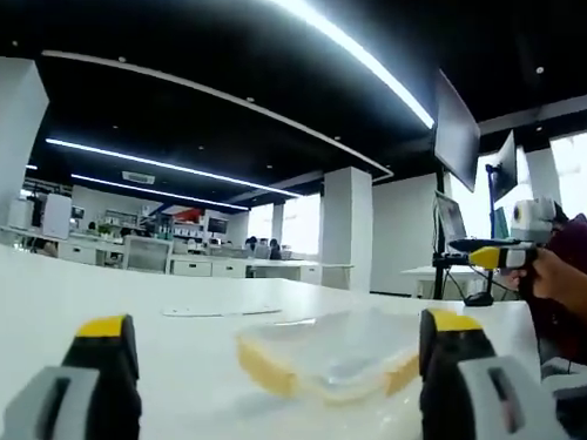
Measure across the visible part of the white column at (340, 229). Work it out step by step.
Physical size ≈ 102.7 cm
Edges: (321, 229), (372, 230)
Size in pixels = sqrt((372 - 321)^2 + (230 - 229)^2) = 51 px
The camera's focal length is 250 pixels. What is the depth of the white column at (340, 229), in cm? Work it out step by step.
Depth = focal length * physical size / size in pixels = 250 * 102.7 / 51 = 503.4 cm
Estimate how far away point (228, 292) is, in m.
0.780
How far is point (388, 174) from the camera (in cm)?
501.1
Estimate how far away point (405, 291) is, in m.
4.271
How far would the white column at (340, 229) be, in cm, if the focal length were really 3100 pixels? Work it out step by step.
Depth = focal length * physical size / size in pixels = 3100 * 102.7 / 51 = 6242.5 cm
